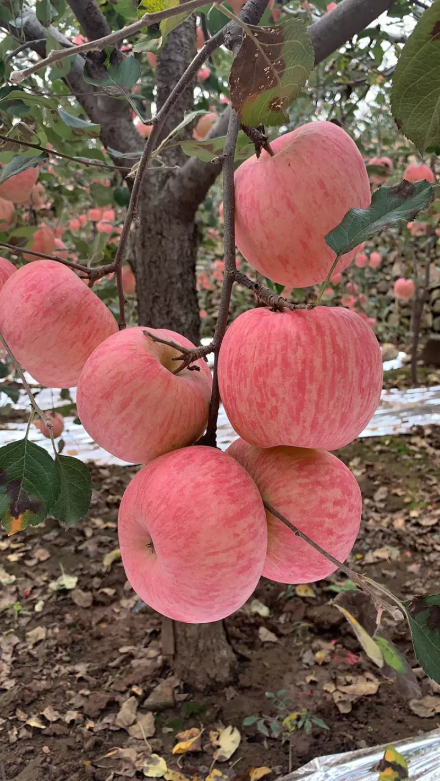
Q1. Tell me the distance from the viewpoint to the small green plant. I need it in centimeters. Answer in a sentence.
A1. It's 106.7 cm away.

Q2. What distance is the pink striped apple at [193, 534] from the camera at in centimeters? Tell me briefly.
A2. Looks like 38.6 cm.

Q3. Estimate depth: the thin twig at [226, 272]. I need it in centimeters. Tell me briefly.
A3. Close to 41.0 cm.

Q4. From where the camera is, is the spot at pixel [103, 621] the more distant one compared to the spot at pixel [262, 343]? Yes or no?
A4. Yes.

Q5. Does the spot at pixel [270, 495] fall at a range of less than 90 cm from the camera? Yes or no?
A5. Yes.

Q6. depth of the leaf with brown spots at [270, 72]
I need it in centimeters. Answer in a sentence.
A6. I'd estimate 37.9 cm.

